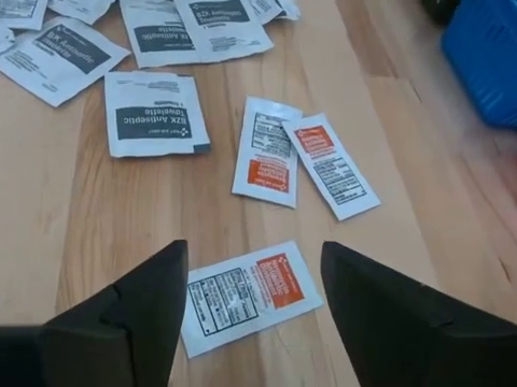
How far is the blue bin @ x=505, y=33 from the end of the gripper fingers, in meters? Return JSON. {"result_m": 0.237}
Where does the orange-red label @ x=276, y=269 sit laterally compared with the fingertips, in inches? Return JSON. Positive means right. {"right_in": 0.5}
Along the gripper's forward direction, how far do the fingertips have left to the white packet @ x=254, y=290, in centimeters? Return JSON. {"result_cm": 3.0}
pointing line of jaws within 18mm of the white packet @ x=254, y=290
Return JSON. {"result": false}
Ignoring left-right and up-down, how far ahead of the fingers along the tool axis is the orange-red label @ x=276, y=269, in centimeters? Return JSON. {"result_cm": 3.9}
